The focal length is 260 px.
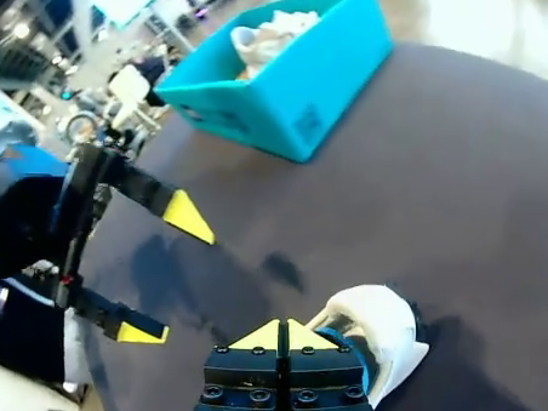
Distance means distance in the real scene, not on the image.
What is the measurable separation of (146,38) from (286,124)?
6.819 meters

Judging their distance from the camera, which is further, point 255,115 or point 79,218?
point 255,115

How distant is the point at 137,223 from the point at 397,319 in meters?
0.556

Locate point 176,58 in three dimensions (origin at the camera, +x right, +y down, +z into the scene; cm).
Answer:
(-170.4, -258.1, 369.2)

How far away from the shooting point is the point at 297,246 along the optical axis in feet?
0.940

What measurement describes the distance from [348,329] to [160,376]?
0.342m

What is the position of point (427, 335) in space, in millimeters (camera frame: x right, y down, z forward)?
(135, 112, 174)

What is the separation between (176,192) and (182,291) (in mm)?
248

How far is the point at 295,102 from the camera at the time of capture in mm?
282

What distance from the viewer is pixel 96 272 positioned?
1.845 feet

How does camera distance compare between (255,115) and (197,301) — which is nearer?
(255,115)

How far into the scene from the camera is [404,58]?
1.143 feet

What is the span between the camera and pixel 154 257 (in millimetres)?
426

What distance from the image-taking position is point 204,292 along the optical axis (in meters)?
0.326

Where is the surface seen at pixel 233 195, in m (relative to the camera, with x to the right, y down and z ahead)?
(-0.062, -0.015, 0.385)

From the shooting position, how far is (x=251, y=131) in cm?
35.4

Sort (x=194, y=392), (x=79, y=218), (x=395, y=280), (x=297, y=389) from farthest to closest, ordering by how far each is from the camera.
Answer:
(x=194, y=392)
(x=395, y=280)
(x=79, y=218)
(x=297, y=389)

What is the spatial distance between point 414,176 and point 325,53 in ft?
0.610

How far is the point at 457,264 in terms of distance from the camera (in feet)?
0.614

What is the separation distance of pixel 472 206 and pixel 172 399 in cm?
45.2

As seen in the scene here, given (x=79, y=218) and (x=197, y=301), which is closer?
(x=79, y=218)

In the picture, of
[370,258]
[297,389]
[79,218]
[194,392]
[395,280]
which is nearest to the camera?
[297,389]

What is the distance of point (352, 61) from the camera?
1.041 feet
